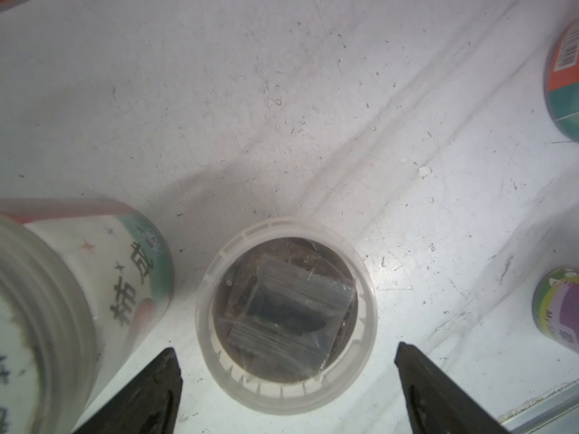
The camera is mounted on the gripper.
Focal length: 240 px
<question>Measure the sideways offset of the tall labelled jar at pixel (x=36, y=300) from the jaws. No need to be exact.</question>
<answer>left: 0.06m</answer>
